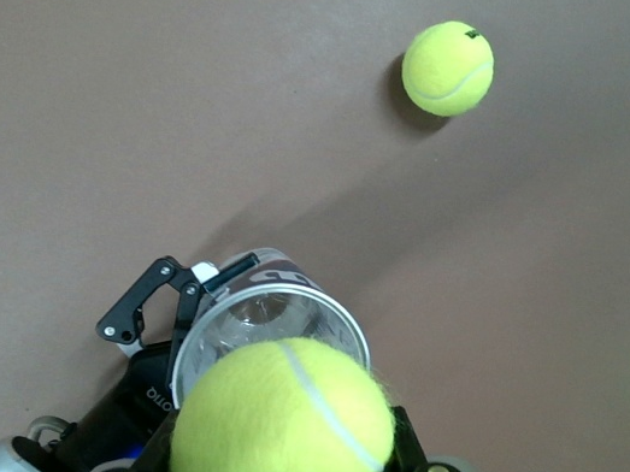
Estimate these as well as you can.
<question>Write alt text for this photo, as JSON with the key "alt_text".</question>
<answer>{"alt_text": "A robot gripper holding a clear container, with one tennis ball at its opening and another on a plain brownish surface."}</answer>
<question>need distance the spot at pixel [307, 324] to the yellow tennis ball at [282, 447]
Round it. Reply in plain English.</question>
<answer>Taking depth into account, the spot at pixel [307, 324] and the yellow tennis ball at [282, 447] are 0.14 m apart.</answer>
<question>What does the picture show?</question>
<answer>A black robot gripper holds a clear container with a tennis ball at its opening, while a second tennis ball rests on the plain surface beyond.</answer>
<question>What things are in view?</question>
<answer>There are two yellow tennis balls, a clear container with a metallic rim, and a black robot gripper on a plain brownish surface.</answer>
